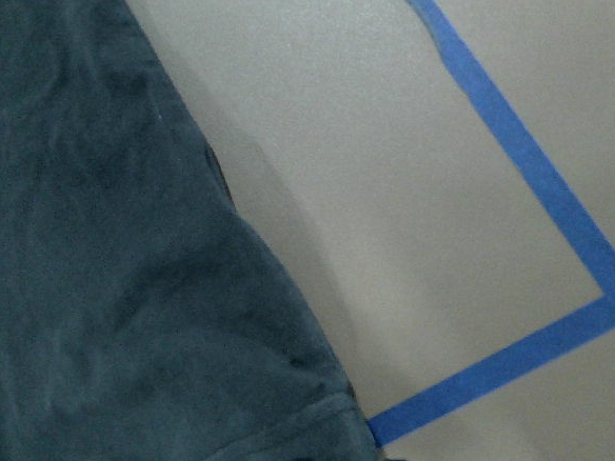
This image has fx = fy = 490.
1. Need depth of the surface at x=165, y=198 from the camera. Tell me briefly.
It's roughly 19.6 centimeters from the lens.
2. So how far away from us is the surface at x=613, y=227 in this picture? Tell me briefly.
15.4 centimeters.
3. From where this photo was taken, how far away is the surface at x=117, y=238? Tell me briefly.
Depth: 20.2 centimeters.
